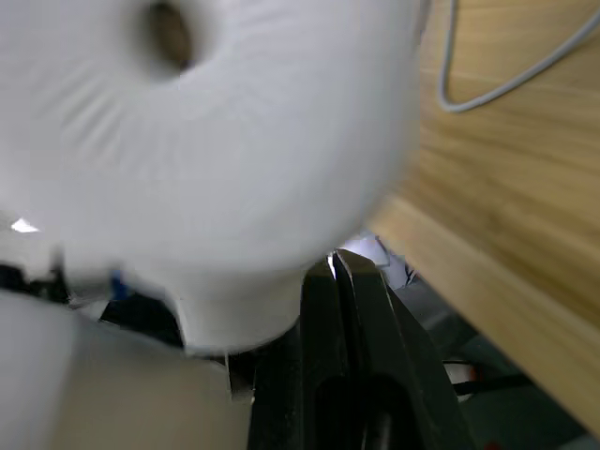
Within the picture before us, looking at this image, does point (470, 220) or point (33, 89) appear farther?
point (470, 220)

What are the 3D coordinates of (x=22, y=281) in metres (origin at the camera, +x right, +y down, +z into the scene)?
(-0.219, 0.043, 0.285)

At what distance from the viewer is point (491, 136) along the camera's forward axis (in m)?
0.325

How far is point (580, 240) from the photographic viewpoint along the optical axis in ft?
0.816

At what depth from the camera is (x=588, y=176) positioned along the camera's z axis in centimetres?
25.2

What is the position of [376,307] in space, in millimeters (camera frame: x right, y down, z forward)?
(14, 14, 65)

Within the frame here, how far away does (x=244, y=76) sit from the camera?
1.77 inches

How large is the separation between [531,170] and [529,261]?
0.238ft

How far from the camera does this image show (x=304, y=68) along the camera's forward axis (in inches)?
1.79

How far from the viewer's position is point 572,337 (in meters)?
0.244

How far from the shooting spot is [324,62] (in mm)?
45

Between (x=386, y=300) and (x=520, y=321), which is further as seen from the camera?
(x=520, y=321)

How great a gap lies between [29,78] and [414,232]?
37.7 centimetres

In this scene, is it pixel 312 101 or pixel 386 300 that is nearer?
pixel 312 101

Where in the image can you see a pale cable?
[524, 79]

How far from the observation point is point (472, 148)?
0.342 meters

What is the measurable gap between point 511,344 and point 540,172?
0.135m

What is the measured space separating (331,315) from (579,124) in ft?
0.964
